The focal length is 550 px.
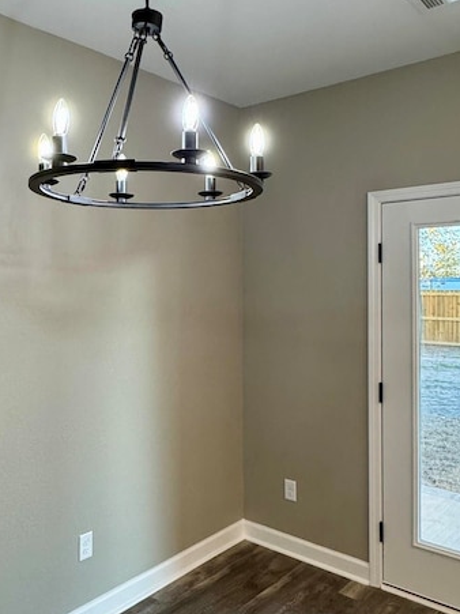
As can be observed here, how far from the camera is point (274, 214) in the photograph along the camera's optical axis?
136 inches

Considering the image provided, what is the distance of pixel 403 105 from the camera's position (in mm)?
2967

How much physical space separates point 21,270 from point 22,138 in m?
0.57

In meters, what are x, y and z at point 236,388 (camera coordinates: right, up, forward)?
(0.03, -0.52, 3.57)

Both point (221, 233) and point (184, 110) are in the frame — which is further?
point (221, 233)

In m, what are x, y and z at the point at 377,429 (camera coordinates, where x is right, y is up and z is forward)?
(0.78, -0.66, 3.09)

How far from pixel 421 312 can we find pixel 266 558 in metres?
1.73

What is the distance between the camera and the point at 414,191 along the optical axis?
9.60ft

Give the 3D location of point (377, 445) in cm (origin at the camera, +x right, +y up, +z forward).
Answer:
(78, -74, 309)

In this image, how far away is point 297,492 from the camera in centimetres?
341

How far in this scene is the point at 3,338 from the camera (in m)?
2.27

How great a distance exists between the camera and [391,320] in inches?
119

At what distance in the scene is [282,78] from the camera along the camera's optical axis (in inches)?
121

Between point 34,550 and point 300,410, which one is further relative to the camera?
point 300,410

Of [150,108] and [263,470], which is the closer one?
[150,108]

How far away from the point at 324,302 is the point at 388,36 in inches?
55.8

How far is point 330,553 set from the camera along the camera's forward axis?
10.8 ft

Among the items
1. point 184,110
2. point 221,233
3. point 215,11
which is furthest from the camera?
point 221,233

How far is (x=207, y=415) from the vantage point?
3348 millimetres

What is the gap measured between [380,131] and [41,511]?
2.56 meters

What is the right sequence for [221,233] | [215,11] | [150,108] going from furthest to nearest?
[221,233]
[150,108]
[215,11]

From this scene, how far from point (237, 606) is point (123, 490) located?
82cm

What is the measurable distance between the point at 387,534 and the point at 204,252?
1841mm
